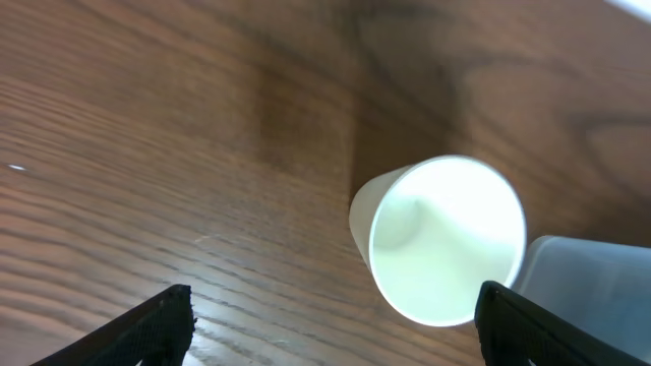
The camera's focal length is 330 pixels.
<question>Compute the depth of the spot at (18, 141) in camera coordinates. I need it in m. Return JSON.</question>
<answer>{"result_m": 0.193}</answer>
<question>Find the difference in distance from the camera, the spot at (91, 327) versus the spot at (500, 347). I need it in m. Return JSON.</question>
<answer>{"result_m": 0.141}</answer>
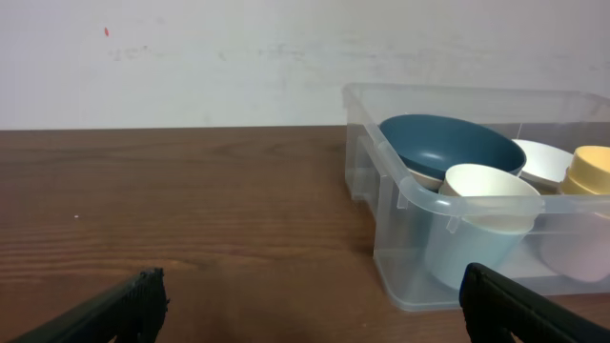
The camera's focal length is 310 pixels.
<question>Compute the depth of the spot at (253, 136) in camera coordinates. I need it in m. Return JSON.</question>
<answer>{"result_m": 0.575}</answer>
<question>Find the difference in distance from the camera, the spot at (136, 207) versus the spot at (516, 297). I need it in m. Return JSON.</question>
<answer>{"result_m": 0.315}</answer>
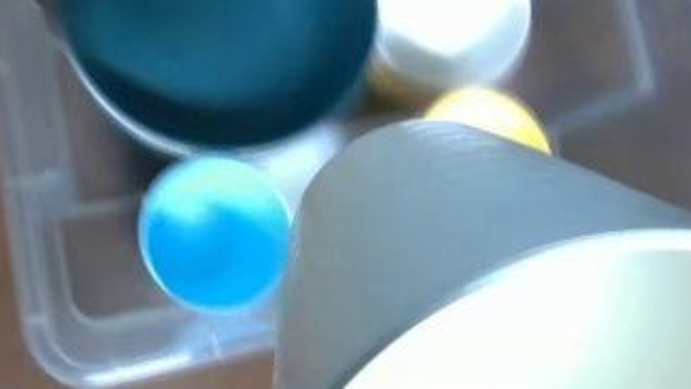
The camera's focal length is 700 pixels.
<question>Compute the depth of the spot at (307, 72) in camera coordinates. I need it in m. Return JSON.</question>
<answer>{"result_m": 0.403}</answer>
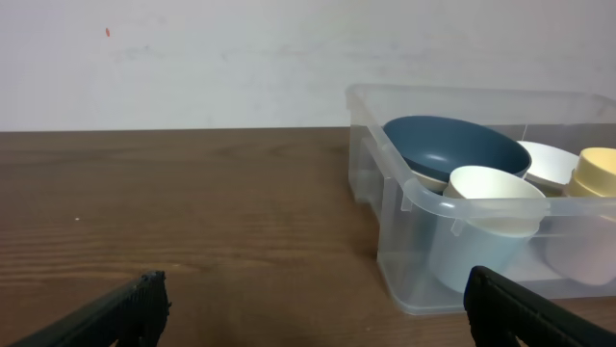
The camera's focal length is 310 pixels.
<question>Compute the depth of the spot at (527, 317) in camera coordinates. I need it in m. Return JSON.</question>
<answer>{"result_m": 0.064}</answer>
